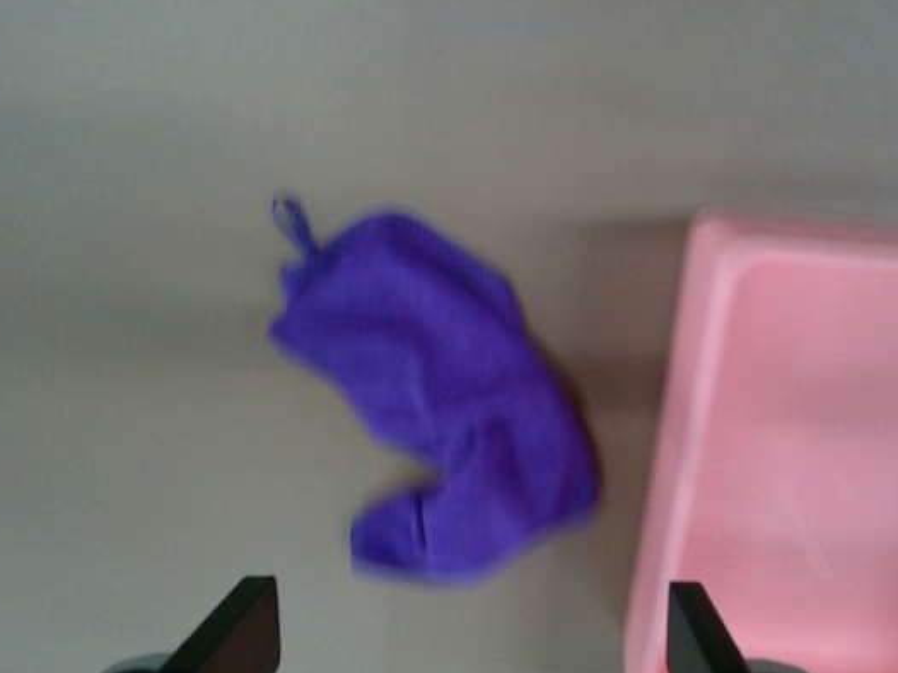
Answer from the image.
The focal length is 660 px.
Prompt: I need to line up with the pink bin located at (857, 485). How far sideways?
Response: Around 8.3 in right.

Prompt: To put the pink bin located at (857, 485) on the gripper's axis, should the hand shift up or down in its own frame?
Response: The gripper should go down.

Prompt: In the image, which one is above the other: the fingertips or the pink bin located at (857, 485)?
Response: In the image, the pink bin located at (857, 485) is above the fingertips.

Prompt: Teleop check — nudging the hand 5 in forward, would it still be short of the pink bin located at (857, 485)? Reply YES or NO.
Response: YES.

